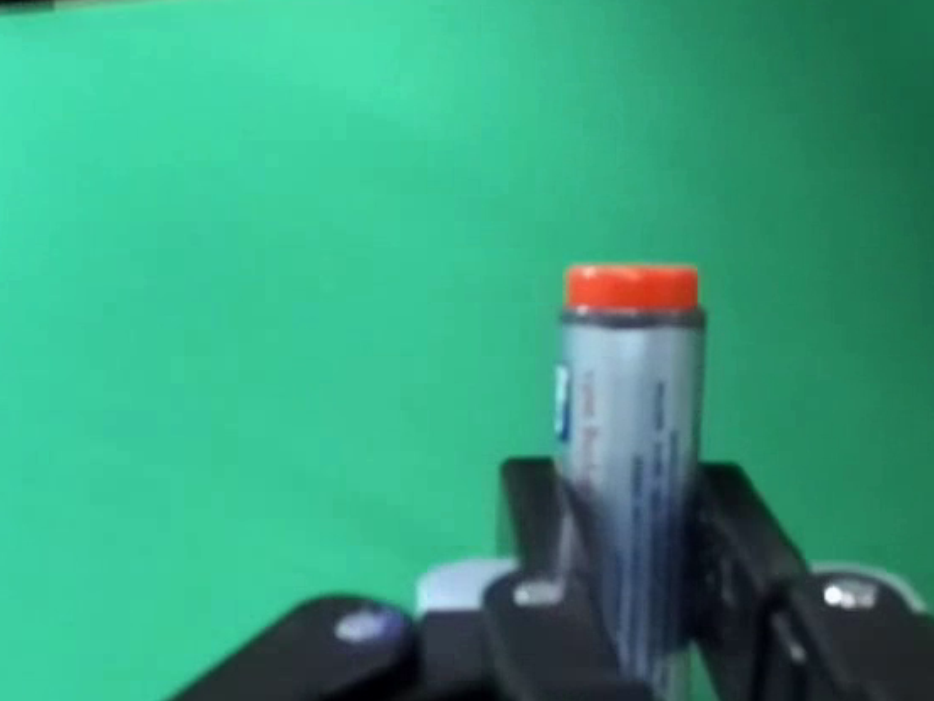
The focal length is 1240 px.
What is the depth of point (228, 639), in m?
0.296
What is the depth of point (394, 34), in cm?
40.9
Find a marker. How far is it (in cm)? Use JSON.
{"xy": [629, 326], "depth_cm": 15.6}
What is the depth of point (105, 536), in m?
0.318
